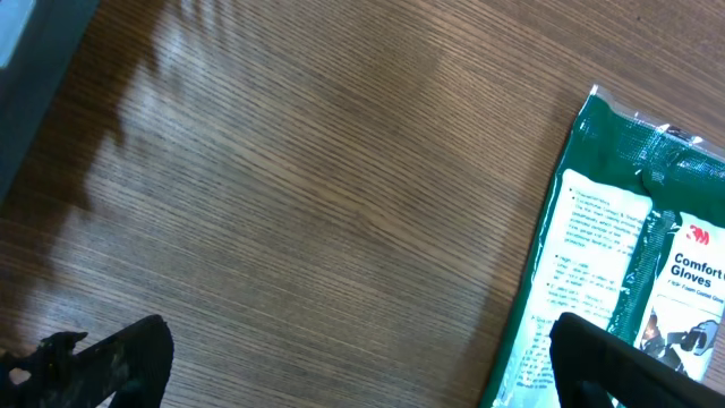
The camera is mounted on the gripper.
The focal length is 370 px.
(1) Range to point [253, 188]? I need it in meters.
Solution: The depth is 0.182 m.
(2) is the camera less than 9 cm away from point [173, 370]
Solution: no
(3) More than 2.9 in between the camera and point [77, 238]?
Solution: yes
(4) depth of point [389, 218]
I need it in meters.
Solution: Looks like 0.192 m.
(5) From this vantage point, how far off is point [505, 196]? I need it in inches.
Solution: Point [505, 196] sits about 7.9 in away.
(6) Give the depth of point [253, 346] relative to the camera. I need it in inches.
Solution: Close to 7.3 in.
